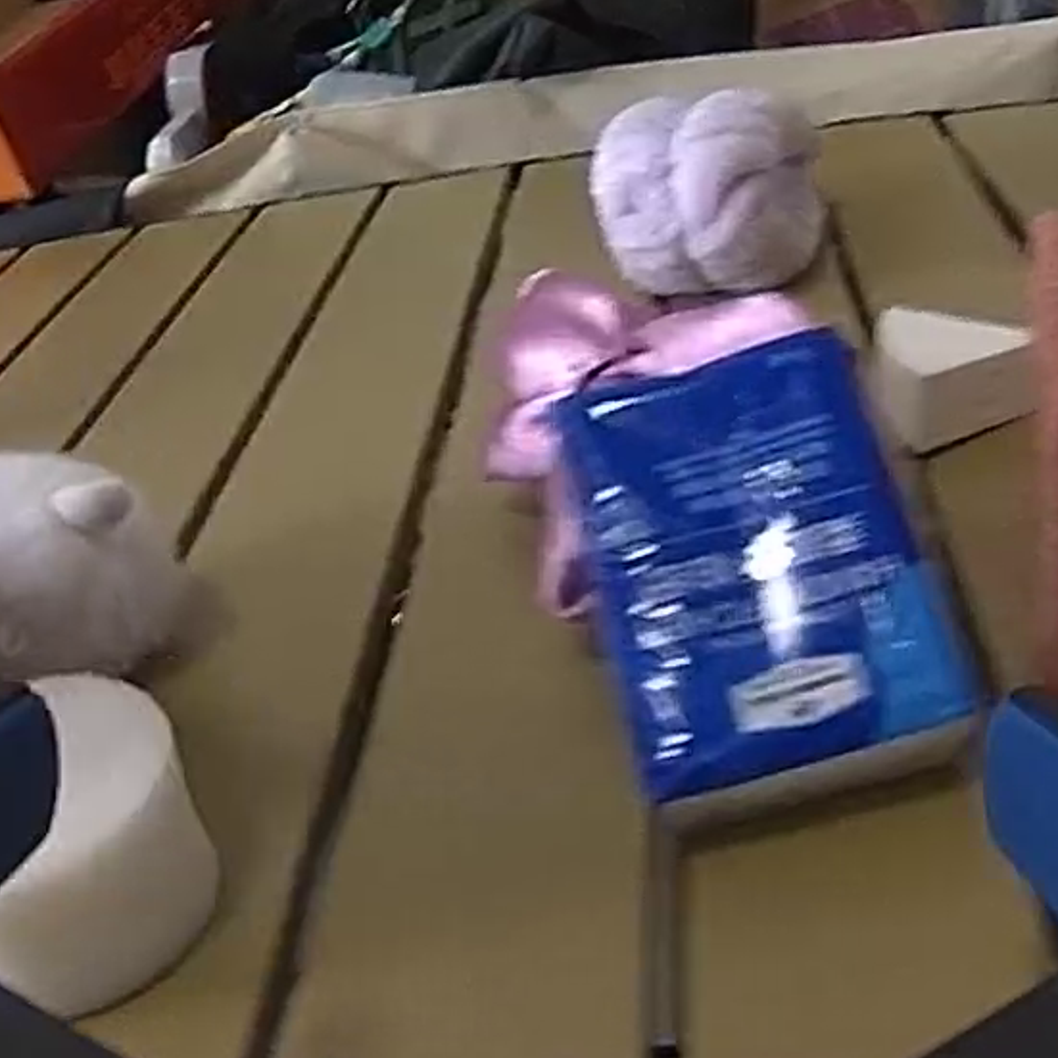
Question: The gripper's maximum opening is 30 mm. Is the blue tissue packet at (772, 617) narrow enough to go between the fingers?
A) Yes B) No
Answer: B)

Question: To place the pink satin bow at the blue tissue packet, would a person move it down or up in the picture?
A) up B) down
Answer: B)

Question: which direction does the blue tissue packet have to move sideways to be centered in the pic?
A) right B) left
Answer: B)

Question: What horizontal direction, left or right, takes the pink satin bow to the blue tissue packet in this picture?
A) right B) left
Answer: A)

